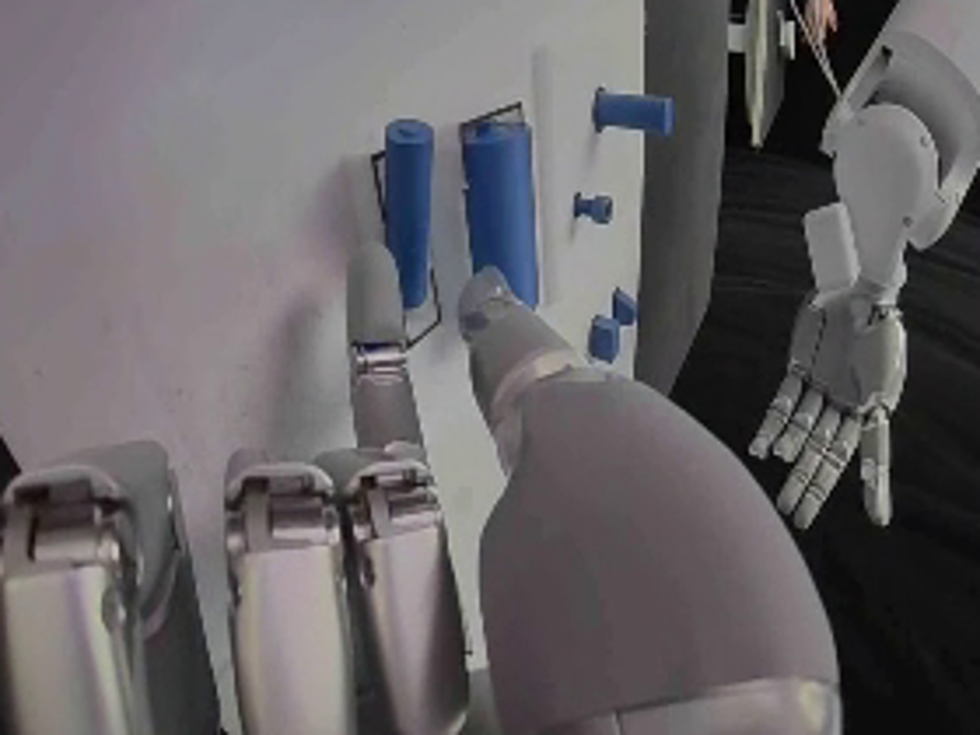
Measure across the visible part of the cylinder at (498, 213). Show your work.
Physical size: about 2.5 cm
Edge pixels: (465, 215), (532, 212)
Size in pixels = sqrt((532 - 465)^2 + (215 - 212)^2) = 67 px
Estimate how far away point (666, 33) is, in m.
0.347
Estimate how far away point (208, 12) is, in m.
0.093
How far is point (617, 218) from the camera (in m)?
0.314
